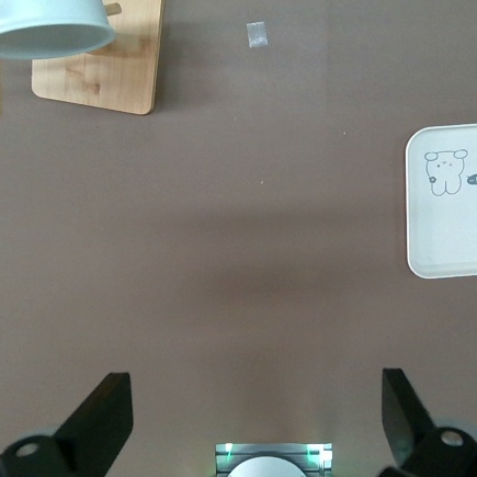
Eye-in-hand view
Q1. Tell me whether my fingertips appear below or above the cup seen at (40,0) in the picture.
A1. Below

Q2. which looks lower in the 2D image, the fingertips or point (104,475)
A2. Point (104,475)

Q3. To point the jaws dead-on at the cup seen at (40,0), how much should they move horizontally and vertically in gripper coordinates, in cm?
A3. Left: 15.5 cm, up: 19.8 cm

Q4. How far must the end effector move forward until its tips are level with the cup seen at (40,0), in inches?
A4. 5.4 in

